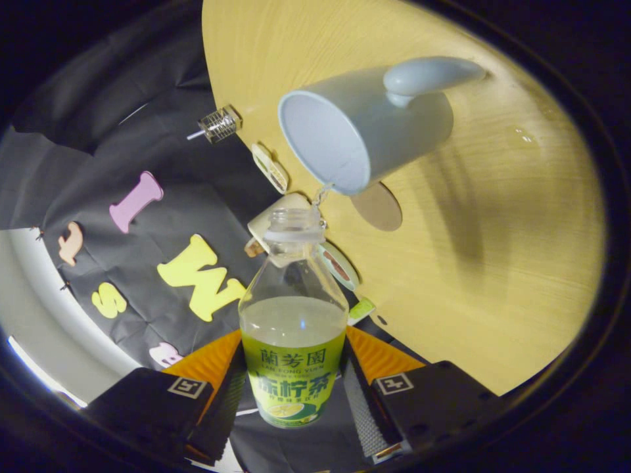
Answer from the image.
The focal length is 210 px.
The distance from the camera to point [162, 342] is 75.6 cm.
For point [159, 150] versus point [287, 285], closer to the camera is point [287, 285].
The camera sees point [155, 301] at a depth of 72.9 cm.
